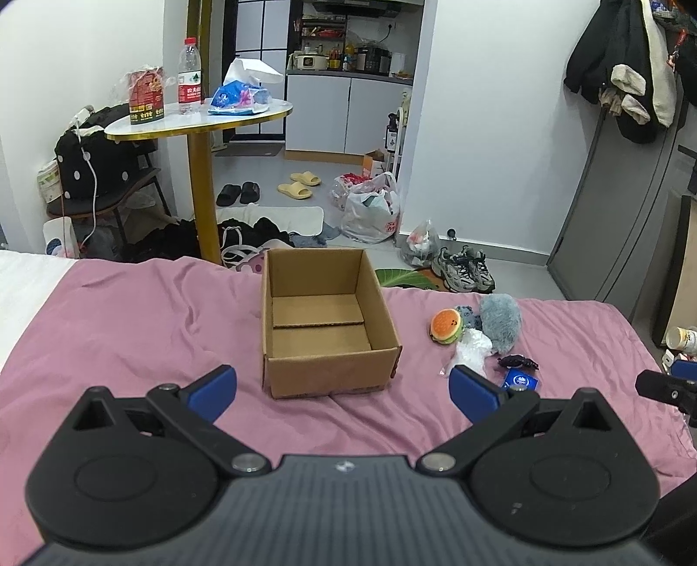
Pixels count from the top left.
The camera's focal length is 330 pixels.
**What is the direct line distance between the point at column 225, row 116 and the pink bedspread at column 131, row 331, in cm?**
52.7 centimetres

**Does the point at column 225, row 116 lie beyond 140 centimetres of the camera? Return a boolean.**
false

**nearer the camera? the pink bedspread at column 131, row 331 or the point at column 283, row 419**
the point at column 283, row 419

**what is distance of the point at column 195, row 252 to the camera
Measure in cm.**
116.9 centimetres

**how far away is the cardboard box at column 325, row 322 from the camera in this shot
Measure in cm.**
50.0 centimetres

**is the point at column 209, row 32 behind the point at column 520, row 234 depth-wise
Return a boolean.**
true

